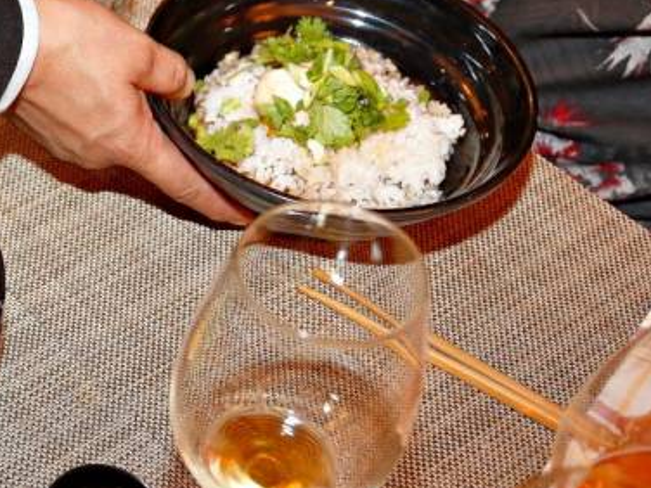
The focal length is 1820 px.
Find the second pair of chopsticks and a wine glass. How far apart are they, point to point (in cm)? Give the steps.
Second pair of chopsticks: at (444, 357), depth ≈ 78.0 cm
Wine glass: at (298, 376), depth ≈ 67.1 cm
Offset in the image plane ≈ 7.7 cm
Depth offset = 78.0 − 67.1 = 10.9 cm
Distance = √(offset in the image plane² + depth offset²) = √(7.7² + 10.9²) = 13.3 cm
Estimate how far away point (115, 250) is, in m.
0.851
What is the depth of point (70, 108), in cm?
83.3
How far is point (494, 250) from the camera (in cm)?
86.0
